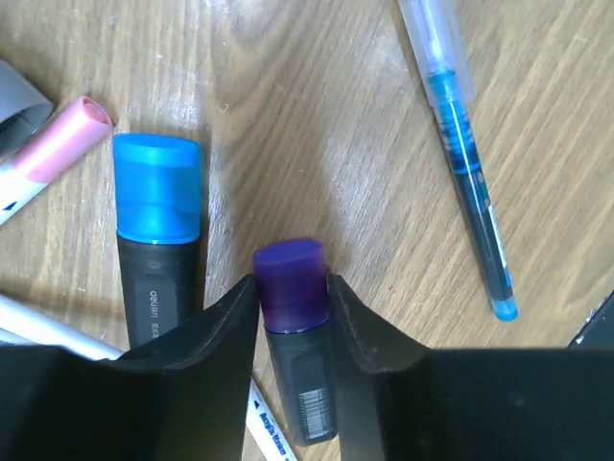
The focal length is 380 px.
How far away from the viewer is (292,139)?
0.424 feet

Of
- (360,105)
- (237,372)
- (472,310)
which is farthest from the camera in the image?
(472,310)

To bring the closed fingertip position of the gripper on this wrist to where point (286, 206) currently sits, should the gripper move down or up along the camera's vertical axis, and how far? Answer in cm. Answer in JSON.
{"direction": "up", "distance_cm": 3.0}

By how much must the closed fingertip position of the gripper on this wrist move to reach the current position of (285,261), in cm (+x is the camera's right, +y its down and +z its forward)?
(-0.2, -1.0, -1.8)

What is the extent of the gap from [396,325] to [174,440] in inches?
4.91

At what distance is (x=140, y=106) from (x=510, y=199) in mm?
140

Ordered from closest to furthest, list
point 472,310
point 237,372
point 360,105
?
point 237,372, point 360,105, point 472,310

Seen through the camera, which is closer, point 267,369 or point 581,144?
point 581,144

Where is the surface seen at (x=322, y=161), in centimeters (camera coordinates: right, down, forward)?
(0.5, -2.6, 13.4)

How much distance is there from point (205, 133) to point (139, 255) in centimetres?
4.6

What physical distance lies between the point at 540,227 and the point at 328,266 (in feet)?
0.29

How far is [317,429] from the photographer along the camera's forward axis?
0.15m

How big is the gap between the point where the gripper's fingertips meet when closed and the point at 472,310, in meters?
0.09

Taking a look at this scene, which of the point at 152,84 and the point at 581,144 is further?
the point at 581,144

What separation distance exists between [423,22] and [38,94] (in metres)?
0.11

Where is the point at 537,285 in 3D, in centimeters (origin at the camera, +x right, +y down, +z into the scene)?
(10.3, 2.3, 16.8)

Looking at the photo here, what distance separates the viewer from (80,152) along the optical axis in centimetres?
11.7

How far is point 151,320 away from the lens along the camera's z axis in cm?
13.8

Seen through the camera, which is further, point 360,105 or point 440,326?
point 440,326

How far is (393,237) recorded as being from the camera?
15.0 centimetres

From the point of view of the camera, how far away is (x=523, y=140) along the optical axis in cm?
13.8

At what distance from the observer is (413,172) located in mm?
139

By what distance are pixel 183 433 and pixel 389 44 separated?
0.12m

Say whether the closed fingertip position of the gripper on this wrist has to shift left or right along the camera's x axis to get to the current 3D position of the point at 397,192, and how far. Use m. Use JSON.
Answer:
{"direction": "right", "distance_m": 0.040}

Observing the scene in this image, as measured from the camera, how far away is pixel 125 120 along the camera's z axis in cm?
12.1

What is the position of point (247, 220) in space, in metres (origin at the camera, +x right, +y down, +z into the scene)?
(-0.023, -0.005, 0.141)

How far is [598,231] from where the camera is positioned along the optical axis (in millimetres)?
159
